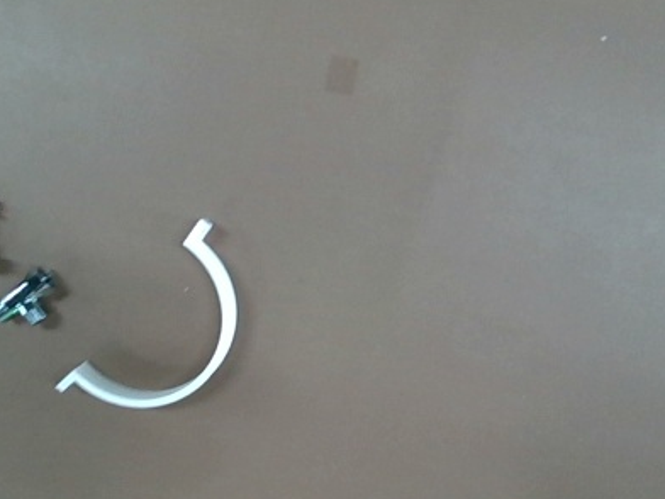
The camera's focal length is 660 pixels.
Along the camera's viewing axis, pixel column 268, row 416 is five hundred seventy-two millimetres out.
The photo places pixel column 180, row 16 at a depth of five hundred fifty-four millimetres.
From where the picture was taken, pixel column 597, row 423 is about five hundred sixty-four millimetres away.
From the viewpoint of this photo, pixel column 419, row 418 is five hundred sixty-eight millimetres away.
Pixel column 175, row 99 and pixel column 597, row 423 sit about four hundred fifty-six millimetres from each other.
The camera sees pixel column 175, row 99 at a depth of five hundred fifty-eight millimetres.
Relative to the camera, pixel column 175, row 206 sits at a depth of five hundred sixty-four millimetres.
